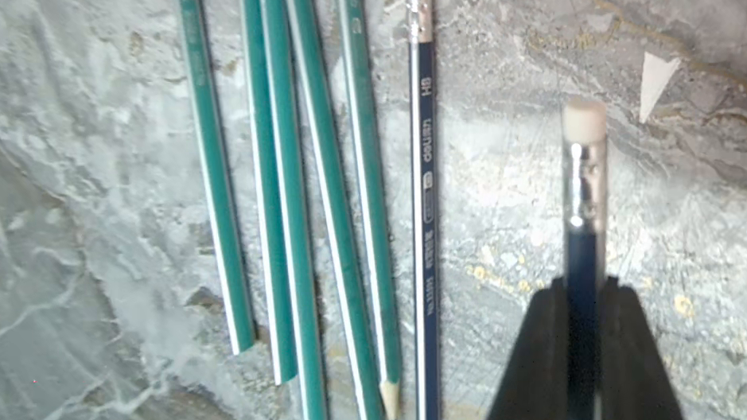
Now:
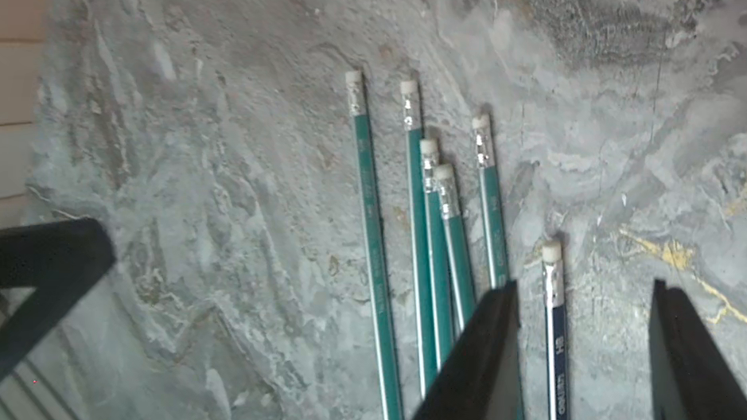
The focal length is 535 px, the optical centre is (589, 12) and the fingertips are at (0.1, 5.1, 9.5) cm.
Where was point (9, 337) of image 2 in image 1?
out of view
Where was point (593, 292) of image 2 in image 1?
[467, 27]
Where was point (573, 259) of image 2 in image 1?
out of view
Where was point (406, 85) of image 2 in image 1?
out of view
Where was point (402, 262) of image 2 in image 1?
[228, 25]
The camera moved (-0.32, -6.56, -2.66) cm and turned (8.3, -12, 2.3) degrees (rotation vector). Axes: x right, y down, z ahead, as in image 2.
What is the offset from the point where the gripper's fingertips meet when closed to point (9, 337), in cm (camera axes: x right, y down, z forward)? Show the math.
Same point in image 1: out of view, so can't triangulate
Depth: about 14.0 cm
Right of the camera: about -15.2 cm
Down from the camera: about 8.0 cm
From the fingertips = (right, down, depth) - fingertips = (-15.2, 8.0, 14.0) - (0.1, 5.1, 9.5) = (-15.3, 2.9, 4.5) cm
Between the fingers? no
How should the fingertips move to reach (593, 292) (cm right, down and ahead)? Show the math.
Same point in image 1: (467, 27)
Lens distortion: small, but non-square pixels can throw off triangulation
Depth: about 19.4 cm
Right of the camera: about 0.1 cm
Down from the camera: about 9.5 cm
From the fingertips = (right, down, depth) - fingertips = (0.1, 9.5, 19.4) - (0.1, 5.1, 9.5) = (0.0, 4.4, 9.9) cm
Between the fingers? no
